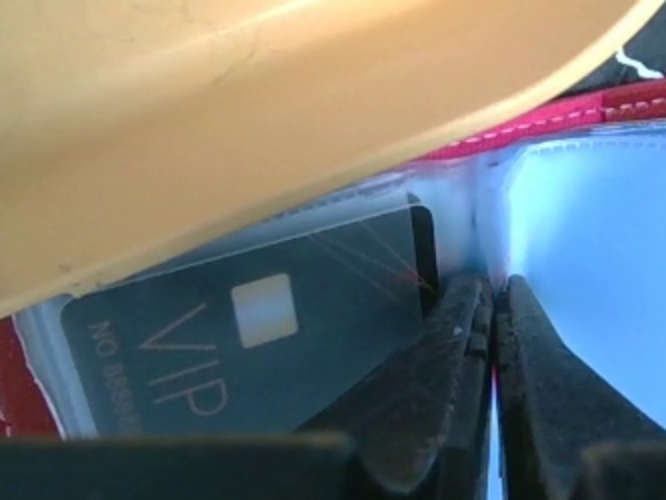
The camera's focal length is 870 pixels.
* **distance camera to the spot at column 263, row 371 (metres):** 0.136
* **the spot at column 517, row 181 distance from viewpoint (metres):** 0.135
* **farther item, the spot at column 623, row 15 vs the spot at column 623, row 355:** spot at column 623, row 355
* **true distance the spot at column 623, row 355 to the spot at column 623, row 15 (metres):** 0.084
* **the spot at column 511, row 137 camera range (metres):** 0.135
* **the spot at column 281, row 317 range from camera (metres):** 0.133
